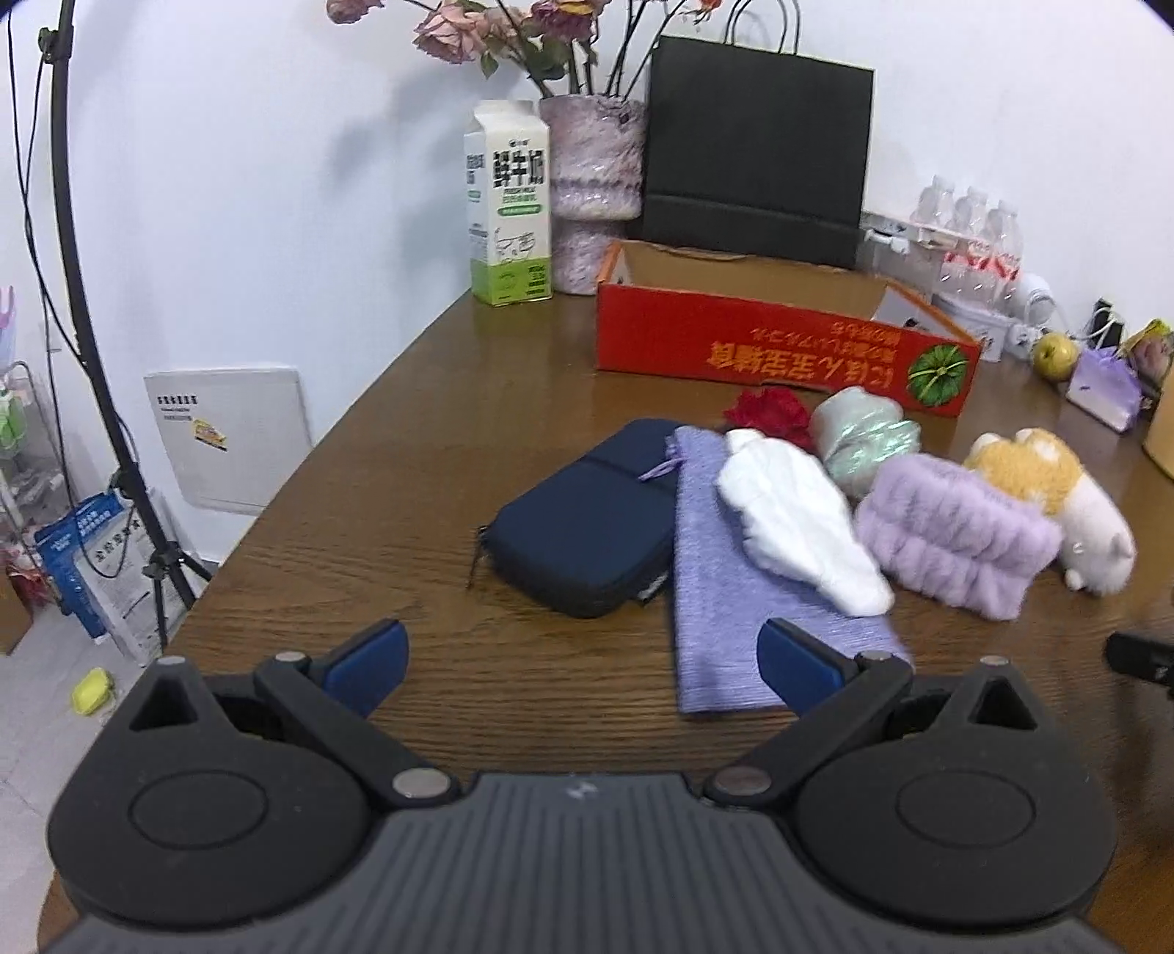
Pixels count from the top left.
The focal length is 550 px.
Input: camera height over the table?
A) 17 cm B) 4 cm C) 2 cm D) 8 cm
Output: A
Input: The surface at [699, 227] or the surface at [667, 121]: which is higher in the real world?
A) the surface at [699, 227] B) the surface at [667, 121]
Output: B
